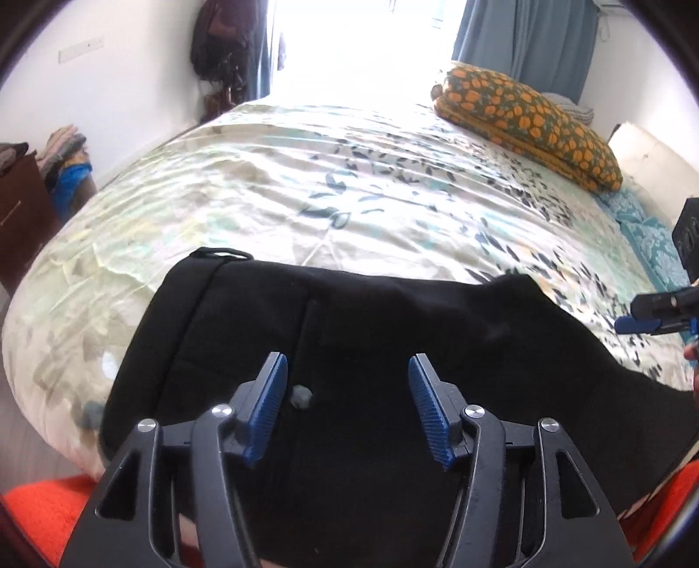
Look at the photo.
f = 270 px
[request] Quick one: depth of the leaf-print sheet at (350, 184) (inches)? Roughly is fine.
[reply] 14
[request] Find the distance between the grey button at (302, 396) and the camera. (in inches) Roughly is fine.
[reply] 5
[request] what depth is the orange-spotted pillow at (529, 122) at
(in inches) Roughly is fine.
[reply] 27
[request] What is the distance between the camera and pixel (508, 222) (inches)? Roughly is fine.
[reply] 15
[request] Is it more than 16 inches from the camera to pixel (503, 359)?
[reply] no
